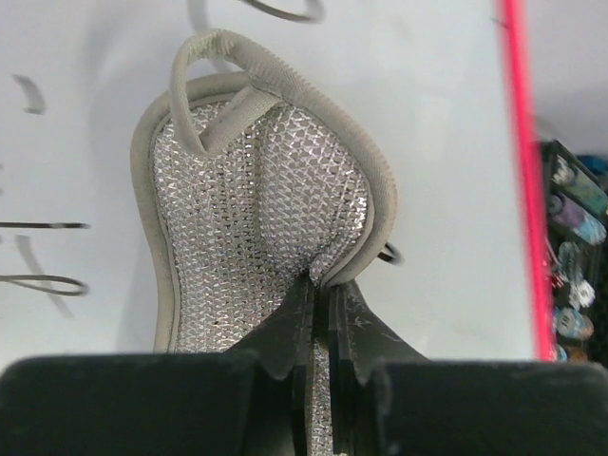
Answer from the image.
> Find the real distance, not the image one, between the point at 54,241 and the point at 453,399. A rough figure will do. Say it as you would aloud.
Seventeen centimetres.
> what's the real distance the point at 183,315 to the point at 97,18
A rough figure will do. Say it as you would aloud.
Eleven centimetres.
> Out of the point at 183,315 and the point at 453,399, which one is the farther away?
The point at 183,315.
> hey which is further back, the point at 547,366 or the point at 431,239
The point at 431,239.
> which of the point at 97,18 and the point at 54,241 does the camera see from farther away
The point at 54,241.
